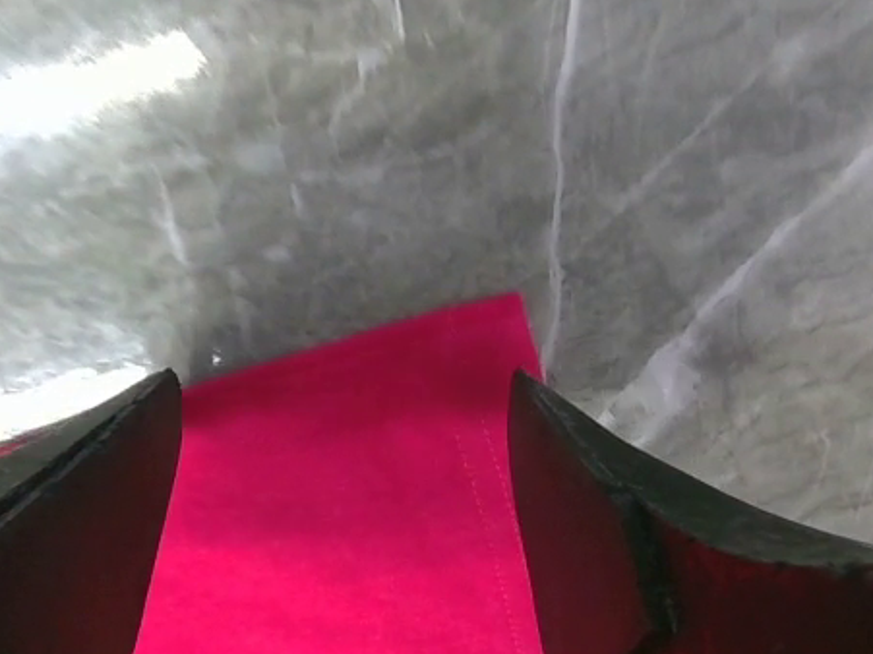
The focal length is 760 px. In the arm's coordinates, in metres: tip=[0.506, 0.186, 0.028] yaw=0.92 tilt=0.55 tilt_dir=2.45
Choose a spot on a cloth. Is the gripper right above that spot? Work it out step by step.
Cloth: pixel (337, 622)
Spot straight below the gripper: (341, 372)
Gap right in the picture ≈ -0.002 m
Gap up in the picture ≈ -0.065 m
Picture right, in the arm's axes = (cos(yaw), sin(yaw)) = (cos(0.92), sin(0.92)) = (0.606, 0.796)
Picture up, in the arm's axes = (-sin(yaw), cos(yaw)) = (-0.796, 0.606)
Move = gap right × picture right + gap up × picture up = -0.002 × (0.606, 0.796) + (-0.065) × (-0.796, 0.606) = (0.051, -0.041) m
New position = tip + move = (0.506, 0.186) + (0.051, -0.041) = (0.557, 0.145) m
Distance to move = √(0.051² + (-0.041)²) = 0.065 m
Lined up (within 0.02 m)? 0.065 ≥ 0.02, so no
